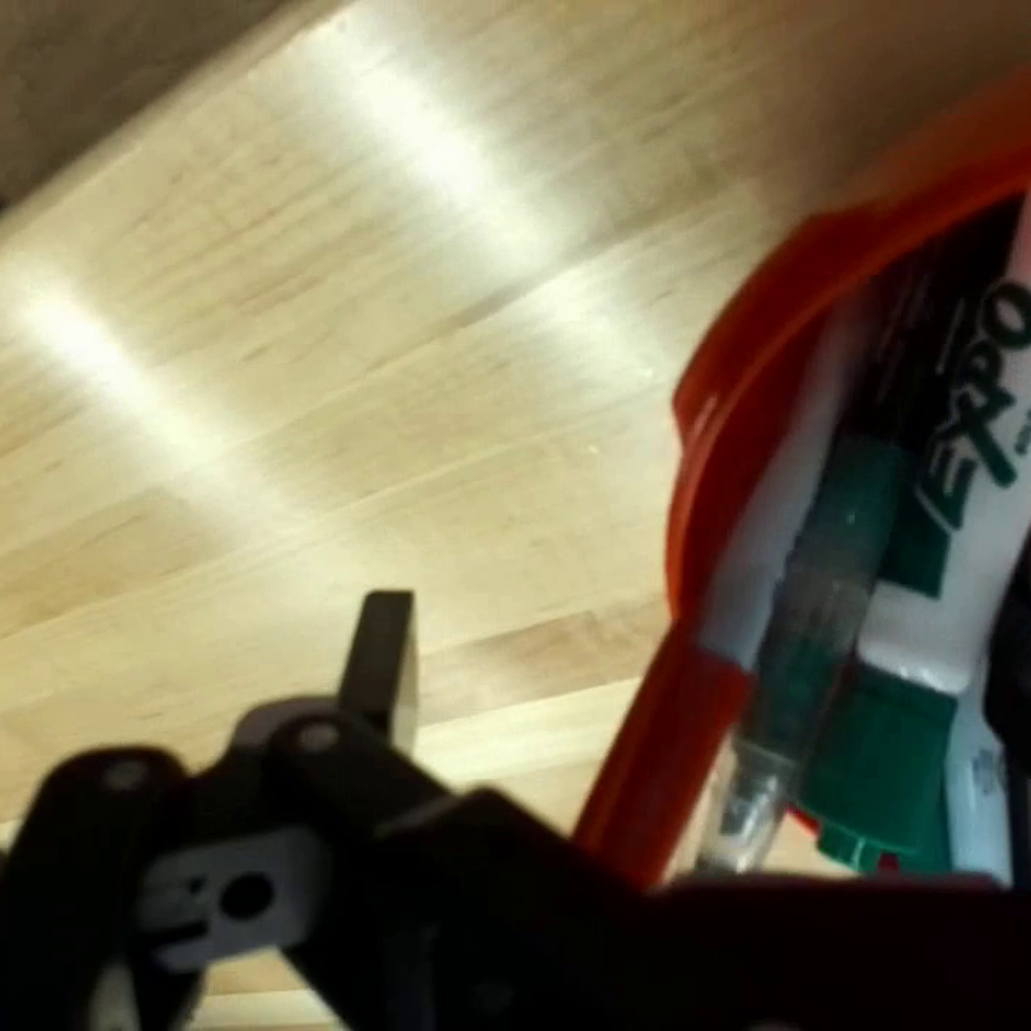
width of the green cap seen at (877, 761) in scene (cm):
1.9
the green cap seen at (877, 761) depth value (cm):
15.7
